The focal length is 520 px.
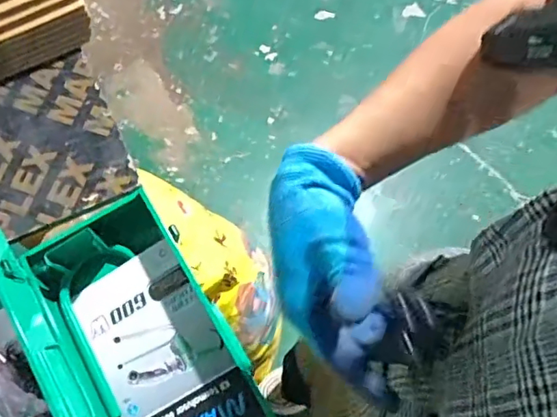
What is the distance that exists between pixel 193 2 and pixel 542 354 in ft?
5.154

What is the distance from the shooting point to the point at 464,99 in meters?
0.350

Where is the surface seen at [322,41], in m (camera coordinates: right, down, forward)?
(0.119, -0.478, 1.572)

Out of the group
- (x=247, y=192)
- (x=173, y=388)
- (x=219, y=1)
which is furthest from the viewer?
(x=219, y=1)

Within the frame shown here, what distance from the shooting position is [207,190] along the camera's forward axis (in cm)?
141.1

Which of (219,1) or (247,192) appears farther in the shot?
(219,1)

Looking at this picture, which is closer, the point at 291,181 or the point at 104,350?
the point at 291,181

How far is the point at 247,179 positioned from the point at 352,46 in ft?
1.660

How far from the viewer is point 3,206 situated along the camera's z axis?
0.543 m

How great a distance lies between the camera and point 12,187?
0.551 metres

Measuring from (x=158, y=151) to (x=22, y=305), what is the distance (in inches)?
38.87

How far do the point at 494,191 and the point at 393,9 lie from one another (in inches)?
24.39

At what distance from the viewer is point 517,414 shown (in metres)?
0.231

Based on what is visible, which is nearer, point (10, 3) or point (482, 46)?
point (482, 46)

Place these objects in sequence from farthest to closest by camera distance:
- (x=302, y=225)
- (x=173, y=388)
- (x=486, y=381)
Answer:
1. (x=173, y=388)
2. (x=302, y=225)
3. (x=486, y=381)

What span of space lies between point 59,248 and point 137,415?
19.3 cm

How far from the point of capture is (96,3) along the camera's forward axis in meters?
1.575

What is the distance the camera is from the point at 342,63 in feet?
5.124

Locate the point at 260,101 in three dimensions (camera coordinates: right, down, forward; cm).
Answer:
(-5.8, -30.7, 153.4)

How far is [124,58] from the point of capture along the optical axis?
1536mm

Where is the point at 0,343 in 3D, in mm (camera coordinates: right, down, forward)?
(-273, 133, 476)

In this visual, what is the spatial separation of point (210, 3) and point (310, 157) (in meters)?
1.404

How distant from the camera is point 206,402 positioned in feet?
1.698
